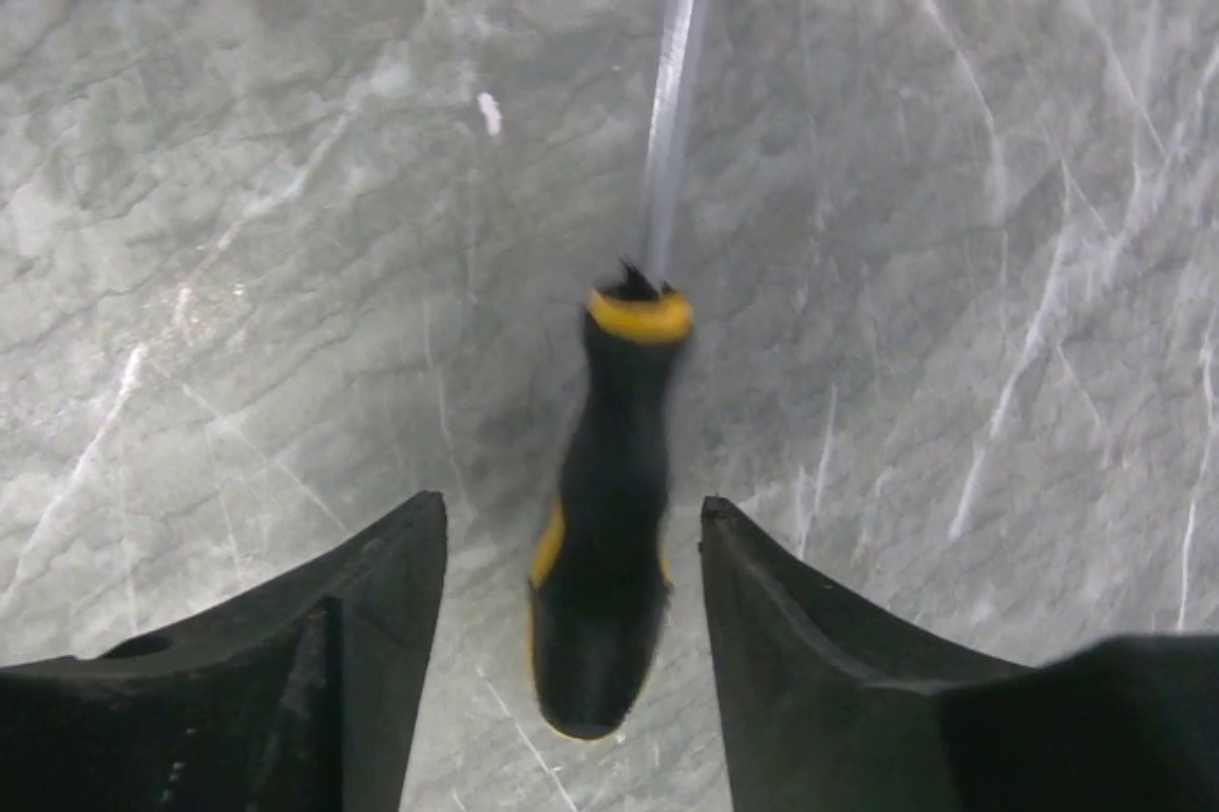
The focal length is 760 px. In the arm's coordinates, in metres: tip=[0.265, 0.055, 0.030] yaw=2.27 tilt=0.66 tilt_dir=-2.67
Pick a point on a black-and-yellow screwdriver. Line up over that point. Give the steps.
Black-and-yellow screwdriver: pixel (599, 571)
Spot straight below the gripper: (558, 476)
Offset right in the image ≈ 0.006 m
Offset up in the image ≈ -0.016 m
Image right, in the arm's axes = (cos(yaw), sin(yaw)) = (cos(2.27), sin(2.27)) = (-0.644, 0.765)
Image up, in the arm's axes = (-sin(yaw), cos(yaw)) = (-0.765, -0.644)
Move = offset right × image right + offset up × image up = 0.006 × (-0.644, 0.765) + (-0.016) × (-0.765, -0.644) = (0.008, 0.015) m
Target = tip + move = (0.265, 0.055) + (0.008, 0.015) = (0.273, 0.070) m
Length of the move = √(0.008² + 0.015²) = 0.017 m
Already lined up (within 0.02 m)? 0.017 < 0.02, so yes
